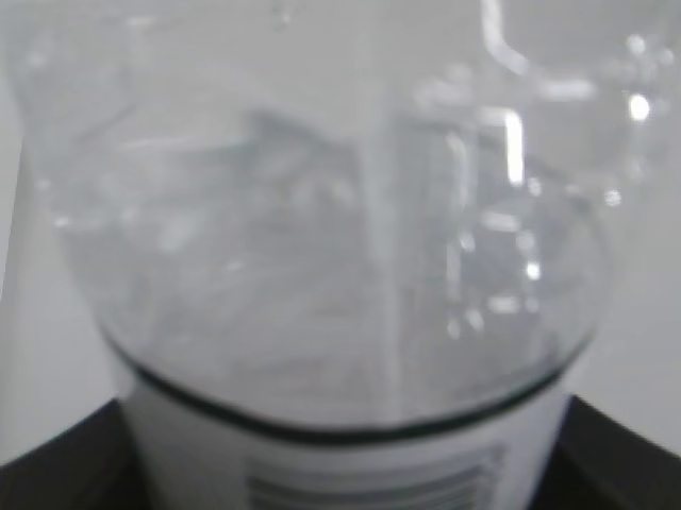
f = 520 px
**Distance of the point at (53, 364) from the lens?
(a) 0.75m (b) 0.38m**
(b)

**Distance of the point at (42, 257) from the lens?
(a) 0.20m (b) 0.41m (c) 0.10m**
(b)

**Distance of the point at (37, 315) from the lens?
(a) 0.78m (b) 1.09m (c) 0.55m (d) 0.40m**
(d)

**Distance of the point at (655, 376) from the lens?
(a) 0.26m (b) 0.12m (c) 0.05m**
(a)

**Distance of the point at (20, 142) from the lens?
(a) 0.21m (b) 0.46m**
(b)

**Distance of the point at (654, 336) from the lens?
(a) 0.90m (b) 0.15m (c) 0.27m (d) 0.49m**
(c)

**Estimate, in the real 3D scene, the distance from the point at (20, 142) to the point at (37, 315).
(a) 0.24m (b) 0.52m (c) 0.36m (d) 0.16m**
(d)

